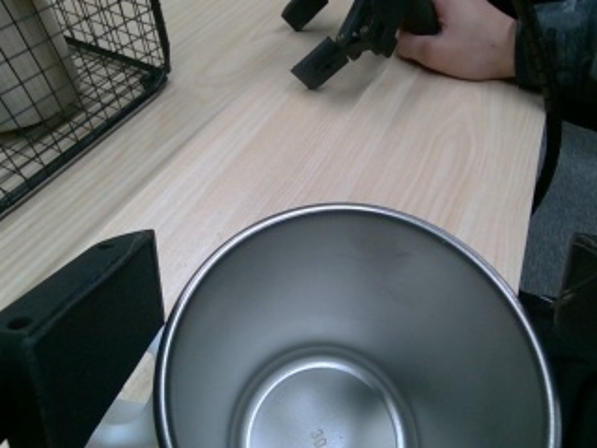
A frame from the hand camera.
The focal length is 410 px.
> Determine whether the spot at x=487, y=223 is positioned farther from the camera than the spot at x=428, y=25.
nope
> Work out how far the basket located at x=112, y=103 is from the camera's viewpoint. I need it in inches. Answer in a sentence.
Along the camera's viewing axis, the basket located at x=112, y=103 is 12.0 in out.
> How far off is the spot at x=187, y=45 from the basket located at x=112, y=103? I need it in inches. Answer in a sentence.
A straight line from the basket located at x=112, y=103 to the spot at x=187, y=45 would be 3.9 in long.
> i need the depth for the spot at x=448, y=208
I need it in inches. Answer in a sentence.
Looking through the camera, the spot at x=448, y=208 is about 9.9 in away.
